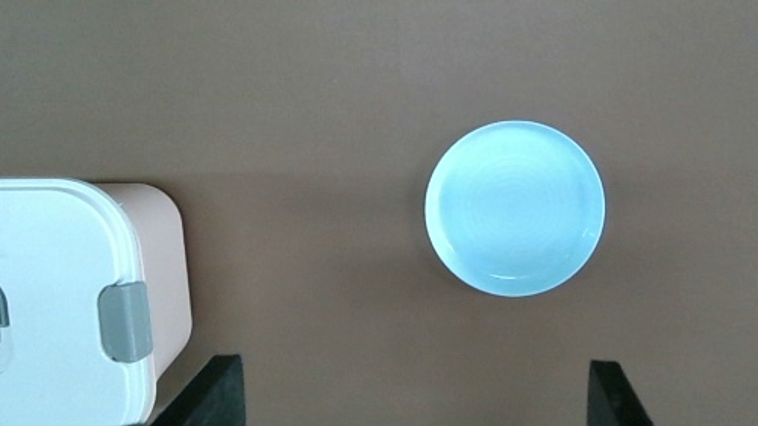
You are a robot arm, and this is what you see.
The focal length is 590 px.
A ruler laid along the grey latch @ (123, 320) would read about 67 millimeters.
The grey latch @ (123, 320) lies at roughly 473 millimeters from the camera.
